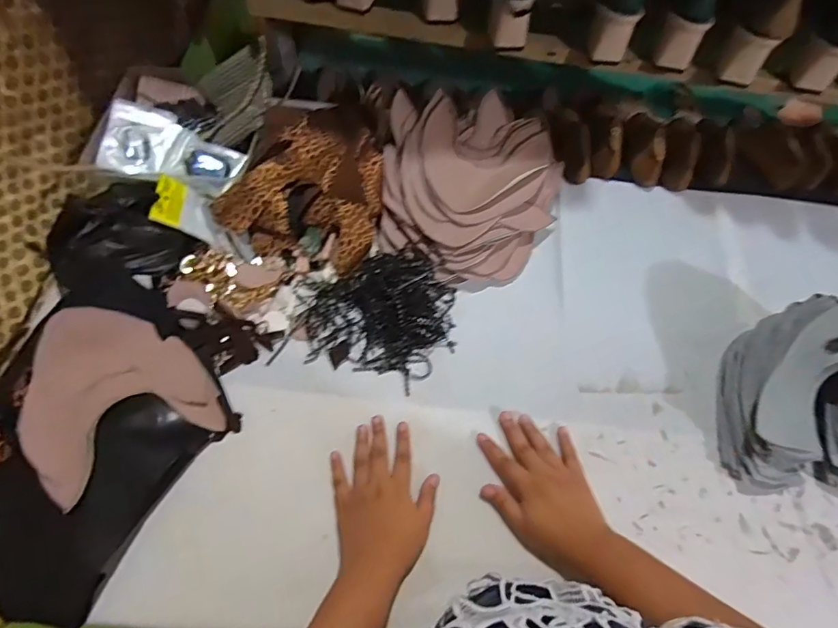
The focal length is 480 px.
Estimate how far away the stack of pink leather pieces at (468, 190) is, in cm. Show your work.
Edge pixels: (492, 90), (490, 286)
True span ~ 25.8 cm
Span in the image = sqrt((492 - 490)**2 + (286 - 90)**2) = 196 px
Distance = focal length * true span / span in the image = 480 * 25.8 / 196 = 63.2 cm
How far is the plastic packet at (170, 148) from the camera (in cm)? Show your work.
Edge pixels: (103, 128), (243, 170)
True span ~ 18.4 cm
Span in the image = sqrt((243 - 103)**2 + (170 - 128)**2) = 146 px
Distance = focal length * true span / span in the image = 480 * 18.4 / 146 = 60.5 cm
